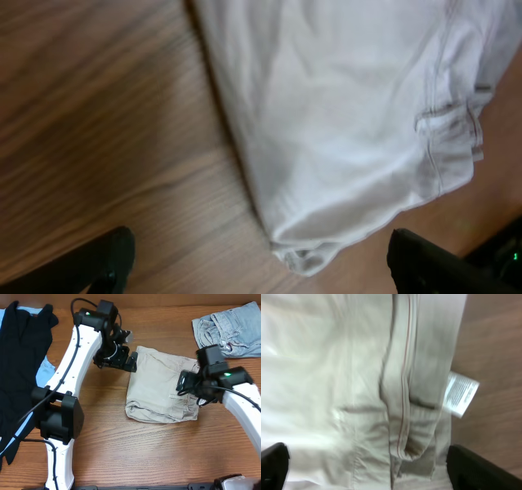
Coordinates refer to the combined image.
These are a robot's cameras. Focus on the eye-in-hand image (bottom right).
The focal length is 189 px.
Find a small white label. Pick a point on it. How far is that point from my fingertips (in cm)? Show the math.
Where the fingertips would meet: at (367, 453), depth ~ 9.5 cm
Small white label: at (461, 393), depth ~ 20.2 cm
Forward = object depth - fingertip depth = 20.2 - 9.5 = 10.7 cm
Right of the fingertips ~ 10.2 cm
Down from the fingertips ~ -2.5 cm
Total distance = sqrt(forward**2 + right**2 + down**2) = sqrt(10.7**2 + 10.2**2 + (-2.5)**2) = 15.0 cm
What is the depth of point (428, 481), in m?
0.218
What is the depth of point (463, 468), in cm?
7.9
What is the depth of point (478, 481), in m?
0.070
